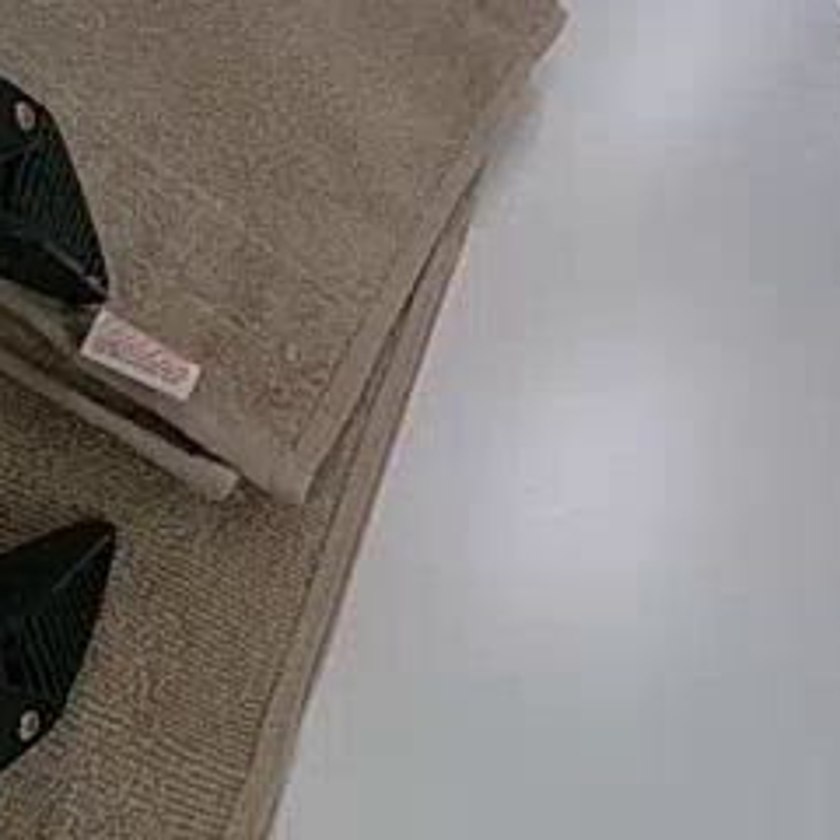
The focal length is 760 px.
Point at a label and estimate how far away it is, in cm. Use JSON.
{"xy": [120, 348], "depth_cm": 17.9}
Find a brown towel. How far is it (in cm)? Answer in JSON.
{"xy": [281, 124], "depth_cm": 24.6}
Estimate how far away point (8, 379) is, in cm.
18.6
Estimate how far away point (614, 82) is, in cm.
38.3
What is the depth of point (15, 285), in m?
0.175
